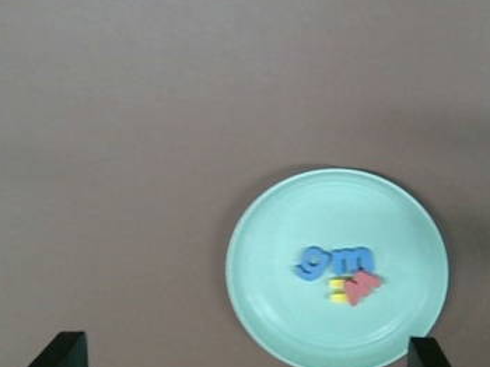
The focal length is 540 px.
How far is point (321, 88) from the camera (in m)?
0.489
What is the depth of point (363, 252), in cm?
50.5
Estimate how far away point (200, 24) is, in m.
0.488
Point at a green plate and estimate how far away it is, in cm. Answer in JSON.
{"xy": [354, 219], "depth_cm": 50.4}
